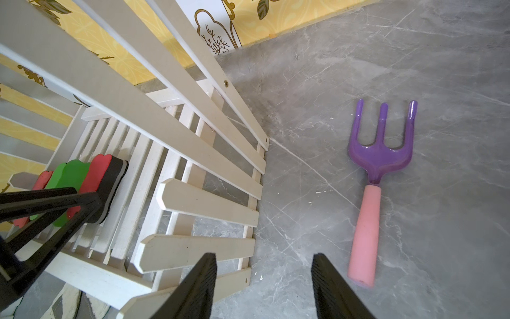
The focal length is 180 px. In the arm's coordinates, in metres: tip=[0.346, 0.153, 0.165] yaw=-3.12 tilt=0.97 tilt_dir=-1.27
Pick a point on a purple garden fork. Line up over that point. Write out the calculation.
Purple garden fork: pixel (381, 160)
Spot straight below the gripper: (307, 257)
Error right in the image ≈ 0.105 m
Error up in the image ≈ 0.106 m
Image right, in the arm's axes = (cos(yaw), sin(yaw)) = (cos(-3.12), sin(-3.12)) = (-1.000, -0.022)
Image up, in the arm's axes = (-sin(yaw), cos(yaw)) = (0.022, -1.000)
Move = error right × image right + error up × image up = 0.105 × (-1.000, -0.022) + 0.106 × (0.022, -1.000) = (-0.103, -0.108) m
Target = tip + move = (0.346, 0.153) + (-0.103, -0.108) = (0.243, 0.045) m
Length of the move = √((-0.103)² + (-0.108)²) = 0.149 m
Already lined up (within 0.02 m)? 0.149 ≥ 0.02, so no
